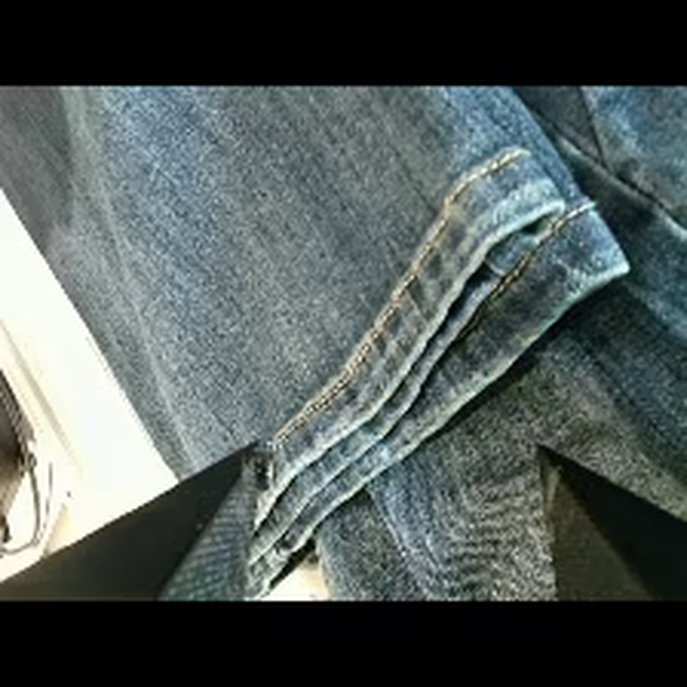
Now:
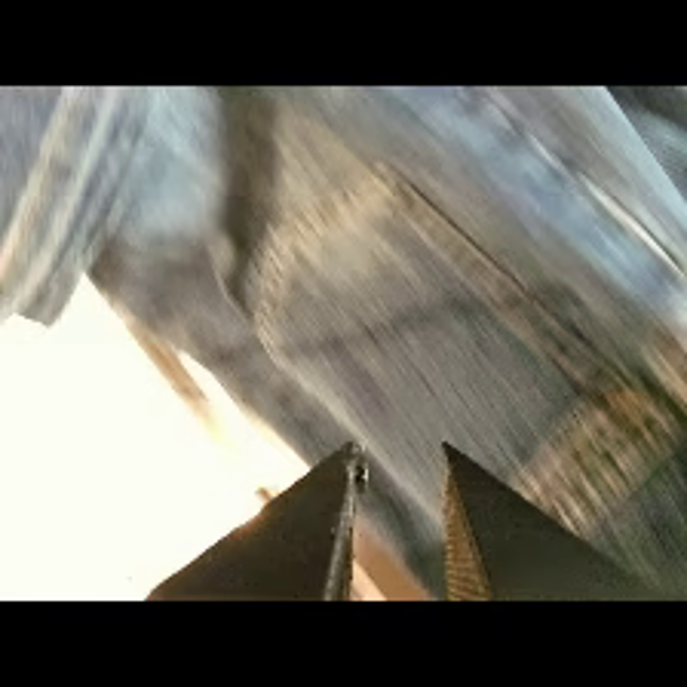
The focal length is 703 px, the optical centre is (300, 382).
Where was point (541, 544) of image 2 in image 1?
on the gripper
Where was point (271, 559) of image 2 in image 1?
on the gripper
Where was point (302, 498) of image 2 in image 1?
on the gripper
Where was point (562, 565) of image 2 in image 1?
on the gripper
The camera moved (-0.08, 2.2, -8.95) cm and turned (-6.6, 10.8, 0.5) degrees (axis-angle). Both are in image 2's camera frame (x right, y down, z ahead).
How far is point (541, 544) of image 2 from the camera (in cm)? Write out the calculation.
Same point in image 1: it moves with the camera, so can't triangulate
Depth by eye ~ 11.2 cm
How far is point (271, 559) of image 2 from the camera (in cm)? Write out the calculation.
Same point in image 1: it moves with the camera, so can't triangulate
Depth by eye ~ 10.8 cm
